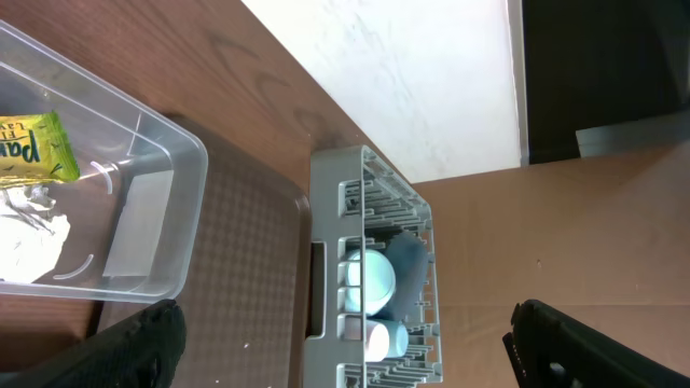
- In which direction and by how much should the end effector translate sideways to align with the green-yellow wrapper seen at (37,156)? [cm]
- I need to move sideways to line up with the green-yellow wrapper seen at (37,156), and the move is 20.3 cm to the left.
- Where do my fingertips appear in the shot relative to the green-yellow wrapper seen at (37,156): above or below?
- The fingertips appear below the green-yellow wrapper seen at (37,156) in the shot.
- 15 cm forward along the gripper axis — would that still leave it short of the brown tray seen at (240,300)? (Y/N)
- Y
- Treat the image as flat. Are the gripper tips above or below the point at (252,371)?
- The gripper tips appear above the point at (252,371) in the image.
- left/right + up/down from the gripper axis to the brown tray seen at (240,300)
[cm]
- To center the brown tray seen at (240,300) on the tool axis, the gripper moves 13.3 cm to the left and 23.8 cm down.
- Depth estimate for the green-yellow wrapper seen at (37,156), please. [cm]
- The picture puts the green-yellow wrapper seen at (37,156) at a depth of 22.7 cm.
